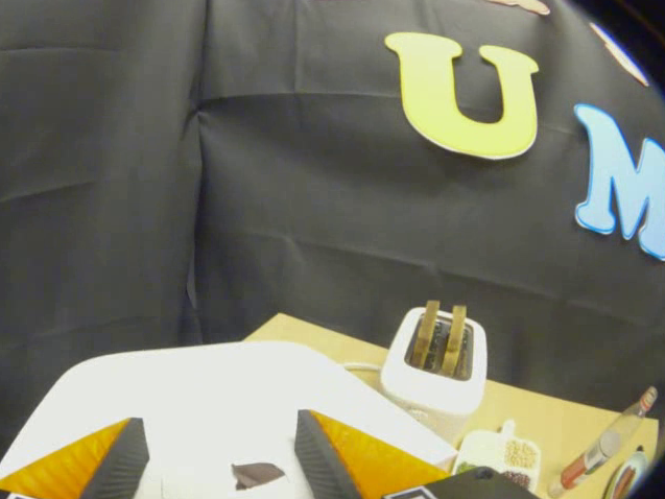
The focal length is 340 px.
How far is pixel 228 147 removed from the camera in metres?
0.72

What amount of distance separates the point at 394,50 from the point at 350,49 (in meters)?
0.09

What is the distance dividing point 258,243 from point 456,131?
1.717 ft

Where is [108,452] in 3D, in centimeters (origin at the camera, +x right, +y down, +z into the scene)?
(-7.4, 8.5, 7.8)

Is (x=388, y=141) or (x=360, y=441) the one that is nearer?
(x=360, y=441)

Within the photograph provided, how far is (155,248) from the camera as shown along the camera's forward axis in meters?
0.64

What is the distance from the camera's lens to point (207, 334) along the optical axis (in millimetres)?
906

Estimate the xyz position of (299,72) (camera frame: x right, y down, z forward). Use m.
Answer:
(-0.034, -0.426, 0.621)

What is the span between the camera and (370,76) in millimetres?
588

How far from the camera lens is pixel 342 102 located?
2.024ft

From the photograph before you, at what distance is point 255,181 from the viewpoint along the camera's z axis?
72.3 centimetres

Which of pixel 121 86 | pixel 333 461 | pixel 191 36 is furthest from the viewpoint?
pixel 191 36

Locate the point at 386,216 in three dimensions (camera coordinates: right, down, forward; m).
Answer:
(0.110, -0.073, 0.653)

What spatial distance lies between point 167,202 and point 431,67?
0.65m

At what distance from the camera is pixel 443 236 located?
62.5cm

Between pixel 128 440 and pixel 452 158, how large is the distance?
2.114 ft

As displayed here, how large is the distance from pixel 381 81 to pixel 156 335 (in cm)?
81.5

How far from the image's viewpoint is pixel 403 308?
68.6 centimetres

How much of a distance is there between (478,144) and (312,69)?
0.37m

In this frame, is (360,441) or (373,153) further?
(373,153)

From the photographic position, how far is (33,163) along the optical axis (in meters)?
0.38

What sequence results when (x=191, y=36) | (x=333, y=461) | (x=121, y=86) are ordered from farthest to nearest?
(x=191, y=36), (x=121, y=86), (x=333, y=461)

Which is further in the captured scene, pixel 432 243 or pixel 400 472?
pixel 432 243
